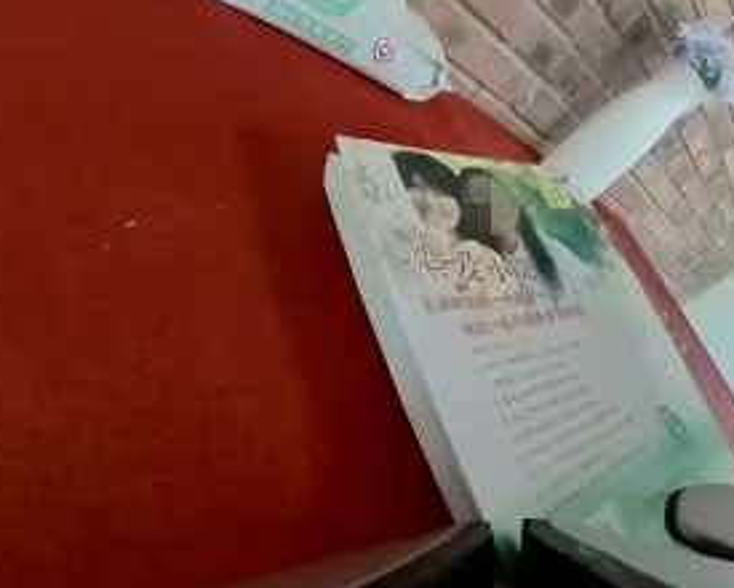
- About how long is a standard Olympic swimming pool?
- A standard Olympic swimming pool is 50 metres long.
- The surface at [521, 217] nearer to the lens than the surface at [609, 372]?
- no
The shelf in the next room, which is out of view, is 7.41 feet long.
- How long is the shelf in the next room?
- The shelf in the next room is 7.41 feet long.
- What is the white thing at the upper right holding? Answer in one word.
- Flowers
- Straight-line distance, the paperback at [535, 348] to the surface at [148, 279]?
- approx. 0.125 metres
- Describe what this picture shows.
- A gripper reaches toward a pale printed item with Chinese text on a red surface, with a white and green package and a white vase near a brick-patterned wall.
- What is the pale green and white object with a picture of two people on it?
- A book or magazine
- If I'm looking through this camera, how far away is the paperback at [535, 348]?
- approx. 0.132 metres
